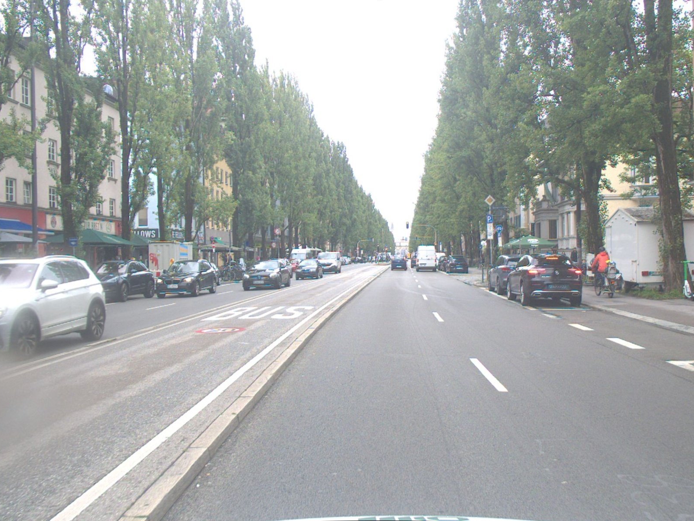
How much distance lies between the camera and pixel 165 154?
45.6 m

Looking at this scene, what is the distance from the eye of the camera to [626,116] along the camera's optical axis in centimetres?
2112

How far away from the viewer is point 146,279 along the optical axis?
30.9 metres

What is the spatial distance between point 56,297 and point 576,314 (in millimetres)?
12797

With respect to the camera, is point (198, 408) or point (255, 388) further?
point (255, 388)

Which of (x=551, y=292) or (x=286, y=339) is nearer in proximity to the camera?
(x=286, y=339)

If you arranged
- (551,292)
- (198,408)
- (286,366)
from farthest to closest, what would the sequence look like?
1. (551,292)
2. (286,366)
3. (198,408)

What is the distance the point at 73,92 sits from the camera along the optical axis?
121ft

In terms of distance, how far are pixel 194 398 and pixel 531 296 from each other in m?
16.4

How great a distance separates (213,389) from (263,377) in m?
0.92

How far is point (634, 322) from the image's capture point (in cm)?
1608

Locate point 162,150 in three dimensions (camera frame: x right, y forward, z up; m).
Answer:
(-11.05, 42.50, 6.27)

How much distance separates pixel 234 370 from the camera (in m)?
9.02

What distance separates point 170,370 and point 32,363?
3.41 meters

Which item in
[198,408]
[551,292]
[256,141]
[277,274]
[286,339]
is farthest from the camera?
[256,141]

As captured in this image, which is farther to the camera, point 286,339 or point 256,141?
point 256,141

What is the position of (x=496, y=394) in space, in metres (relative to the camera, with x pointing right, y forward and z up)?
(1.73, 8.00, -1.47)

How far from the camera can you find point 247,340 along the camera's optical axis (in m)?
12.2

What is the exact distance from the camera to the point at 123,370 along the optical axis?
915cm

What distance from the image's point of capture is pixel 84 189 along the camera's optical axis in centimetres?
3687

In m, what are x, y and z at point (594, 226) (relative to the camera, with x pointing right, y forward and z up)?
(11.95, 33.41, 1.54)

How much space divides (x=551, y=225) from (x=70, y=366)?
68898 mm

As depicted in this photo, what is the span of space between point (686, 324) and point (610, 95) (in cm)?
948
